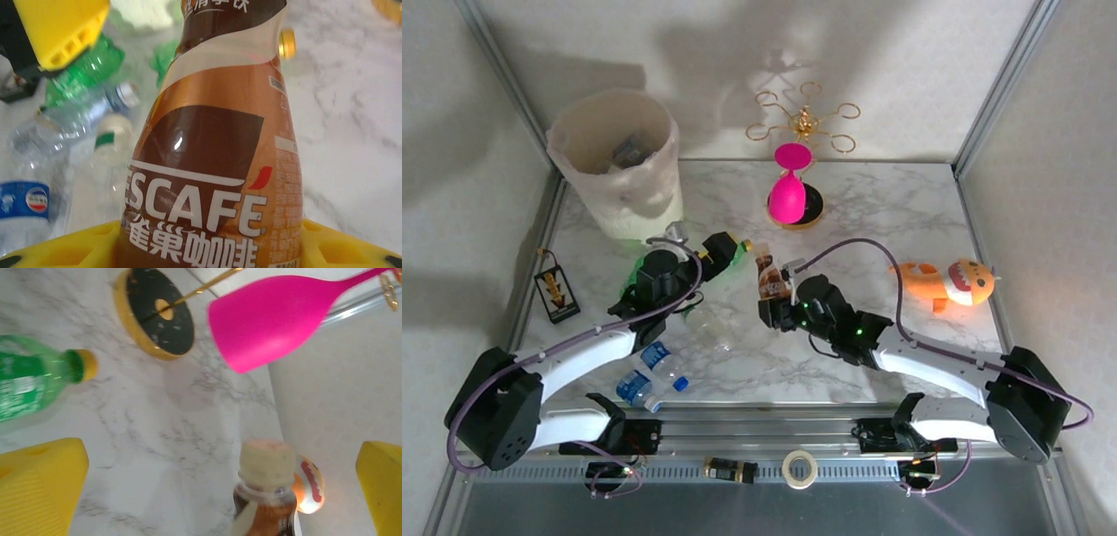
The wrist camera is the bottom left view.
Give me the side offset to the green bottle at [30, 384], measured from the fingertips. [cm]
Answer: 13.1cm left.
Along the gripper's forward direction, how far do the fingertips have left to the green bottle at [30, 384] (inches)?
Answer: About 3.2in, forward only.
